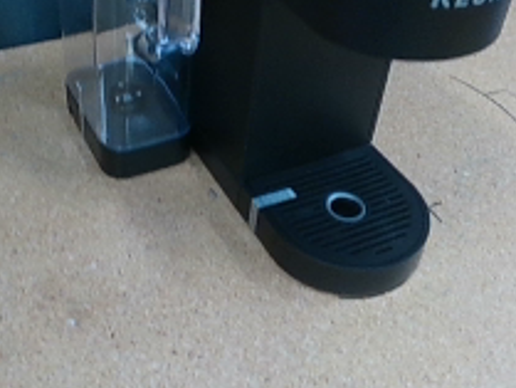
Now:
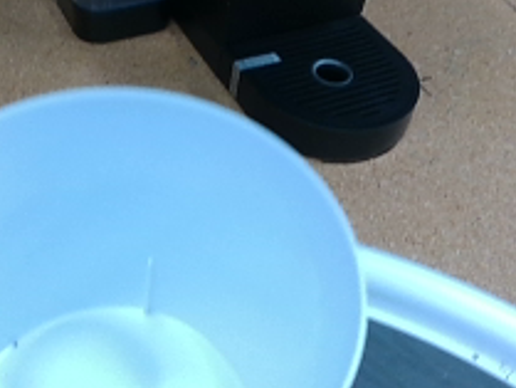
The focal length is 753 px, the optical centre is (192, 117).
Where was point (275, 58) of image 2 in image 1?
[291, 194]
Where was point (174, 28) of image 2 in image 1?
[194, 159]
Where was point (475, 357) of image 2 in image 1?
out of view
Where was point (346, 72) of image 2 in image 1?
[359, 206]
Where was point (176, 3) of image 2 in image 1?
[195, 136]
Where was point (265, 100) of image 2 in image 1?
[282, 238]
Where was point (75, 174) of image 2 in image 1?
out of view
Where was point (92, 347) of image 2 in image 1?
out of view
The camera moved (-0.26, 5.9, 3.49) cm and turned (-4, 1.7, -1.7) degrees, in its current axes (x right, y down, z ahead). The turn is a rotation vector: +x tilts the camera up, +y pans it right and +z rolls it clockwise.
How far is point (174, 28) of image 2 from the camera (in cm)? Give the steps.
In image 1: (194, 159)
Lens distortion: small
Without the rotation = (194, 159) rotated by (4, -1.7, 1.7) degrees = (171, 106)
Disparity in y = 106 − 28 = 78 px
Pixels from centre = 106 − 117 = -11 px
Depth = (focal length × move down − pixels from centre × move ahead) ÷ disparity = (753 × 5.9 − (-11) × 3.49) ÷ 78 = (4442.7 − (-38.39)) ÷ 78 = 4481.09 ÷ 78 = 57.4 cm
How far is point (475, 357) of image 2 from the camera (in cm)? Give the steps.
In image 1: out of view, so can't triangulate
Depth by eye ≈ 19.0 cm
